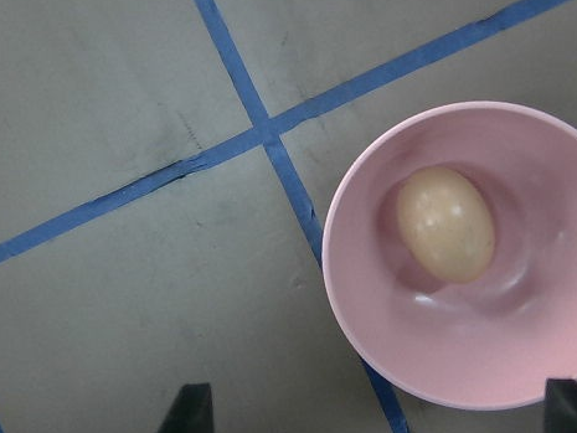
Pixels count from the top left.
1. closer to camera: point 333,29 or point 150,334?
Point 333,29
2. how far apart point 24,282 and point 124,197
Use centimetres. Roughly is fine.
Roughly 8 cm
3. Estimate how far from the lens point 24,282 is. Use centimetres. Roughly is fine.
Roughly 36 cm
4. Work out how far point 68,223 is from the camera's viewpoint. Use centimetres. Roughly is fine.
Roughly 34 cm
5. Compute the depth of point 412,419 in camera coordinates. Use centimetres. Roughly is fine.
Roughly 32 cm
6. Can you tell if point 124,197 is more than 60 cm away from the camera? Yes or no?
No
7. Tell me how far it is between point 52,340 and point 412,419. Use centimetres. Roughly is fine.
Roughly 22 cm
8. Tell me how far into the scene point 52,340 sits, measured from the camera. Use centimetres. Roughly is fine.
Roughly 36 cm
